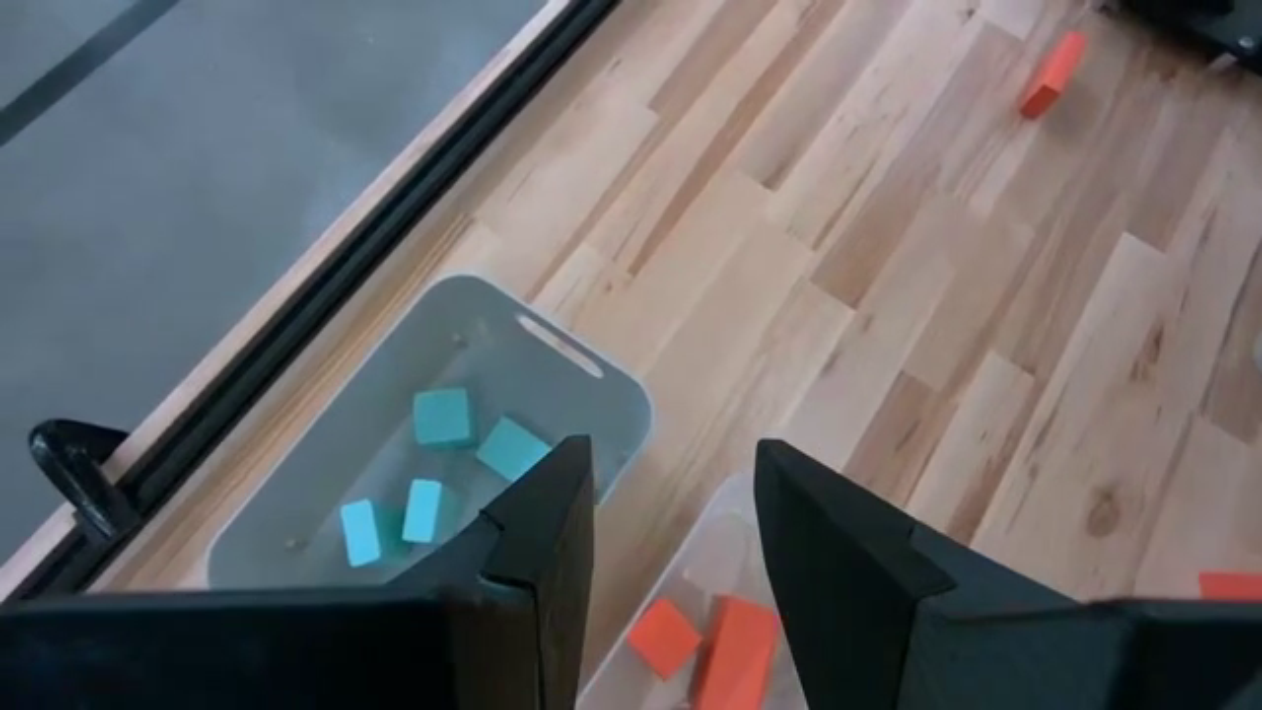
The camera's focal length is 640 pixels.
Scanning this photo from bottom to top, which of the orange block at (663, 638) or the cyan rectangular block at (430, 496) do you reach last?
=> the cyan rectangular block
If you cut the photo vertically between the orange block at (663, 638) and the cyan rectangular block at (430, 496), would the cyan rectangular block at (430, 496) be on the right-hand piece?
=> no
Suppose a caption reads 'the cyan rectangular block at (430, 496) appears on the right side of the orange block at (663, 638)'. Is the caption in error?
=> yes
